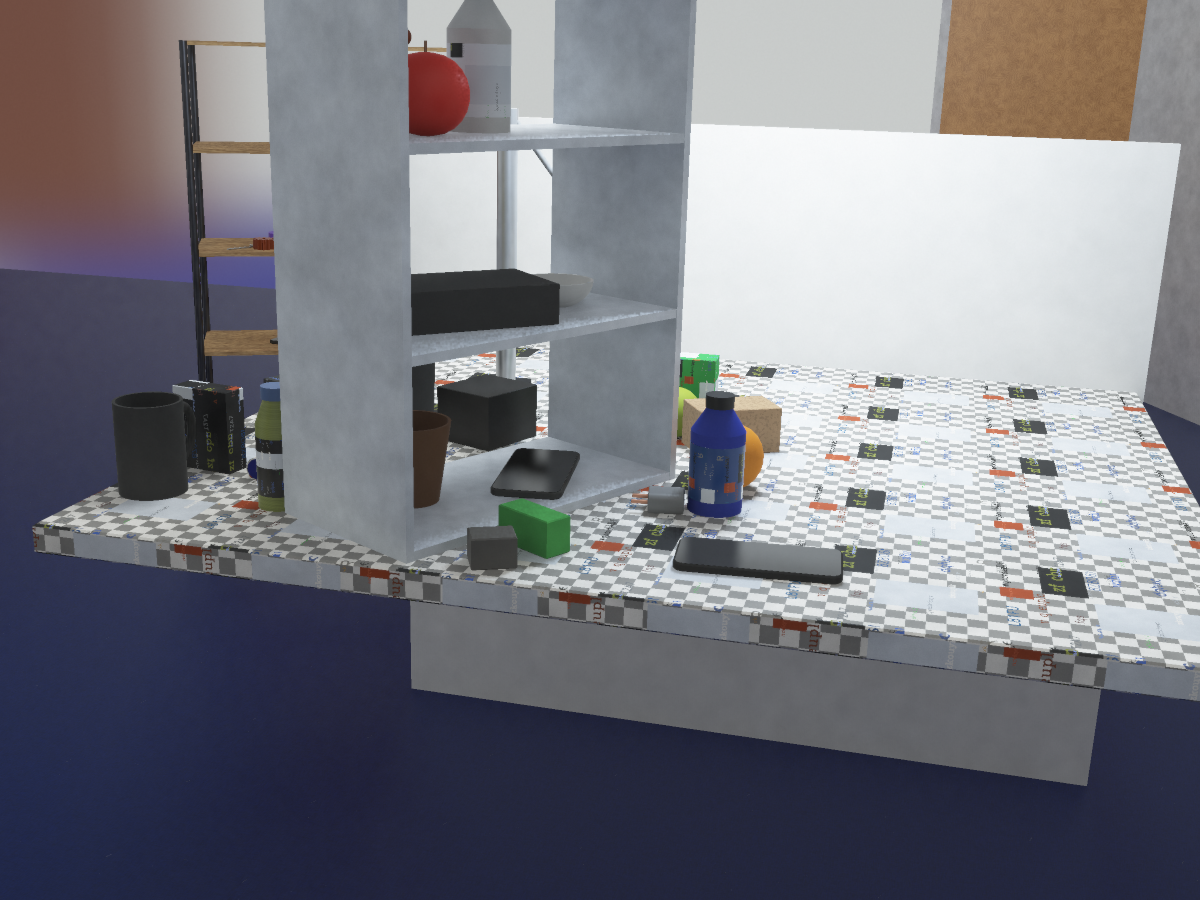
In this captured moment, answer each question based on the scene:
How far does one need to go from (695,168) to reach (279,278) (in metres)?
0.92

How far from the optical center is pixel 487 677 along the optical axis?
93.62 inches

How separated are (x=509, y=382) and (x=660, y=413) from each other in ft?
0.79

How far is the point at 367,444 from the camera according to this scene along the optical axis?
1247 millimetres

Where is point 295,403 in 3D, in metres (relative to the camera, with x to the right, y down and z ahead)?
(-0.298, -0.046, 1.316)

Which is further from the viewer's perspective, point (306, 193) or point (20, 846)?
point (20, 846)

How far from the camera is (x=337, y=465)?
1.29 m

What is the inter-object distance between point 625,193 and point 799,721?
1117mm

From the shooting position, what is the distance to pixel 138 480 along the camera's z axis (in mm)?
1384

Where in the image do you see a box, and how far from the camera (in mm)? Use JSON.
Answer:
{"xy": [215, 426], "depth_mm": 1472}

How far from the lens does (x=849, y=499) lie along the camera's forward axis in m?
1.46

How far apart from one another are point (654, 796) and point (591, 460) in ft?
2.53

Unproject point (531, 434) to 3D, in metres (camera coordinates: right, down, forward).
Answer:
(-0.084, -0.019, 1.656)

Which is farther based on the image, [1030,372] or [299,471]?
[1030,372]

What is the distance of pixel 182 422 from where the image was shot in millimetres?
1402

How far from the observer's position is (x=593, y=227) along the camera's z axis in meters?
1.51

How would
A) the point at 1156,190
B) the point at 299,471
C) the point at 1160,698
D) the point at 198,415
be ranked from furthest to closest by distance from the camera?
the point at 1160,698 → the point at 1156,190 → the point at 198,415 → the point at 299,471

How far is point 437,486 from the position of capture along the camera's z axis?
4.495 ft
